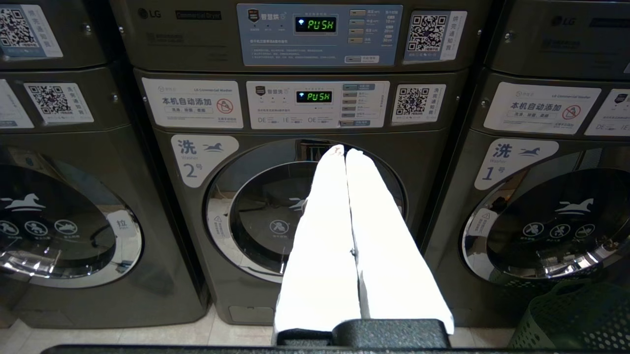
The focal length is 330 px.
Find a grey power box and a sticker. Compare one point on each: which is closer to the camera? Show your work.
Grey power box: at (187, 35), depth ≈ 55.7 cm
Sticker: at (193, 103), depth ≈ 64.4 cm
Compare the depths: 55.7 < 64.4
Answer: grey power box
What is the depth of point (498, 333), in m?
1.236
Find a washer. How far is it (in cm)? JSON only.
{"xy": [97, 266], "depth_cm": 96.8}
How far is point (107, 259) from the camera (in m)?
0.951
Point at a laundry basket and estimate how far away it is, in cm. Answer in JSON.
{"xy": [576, 317], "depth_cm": 117.5}
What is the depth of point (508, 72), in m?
0.627
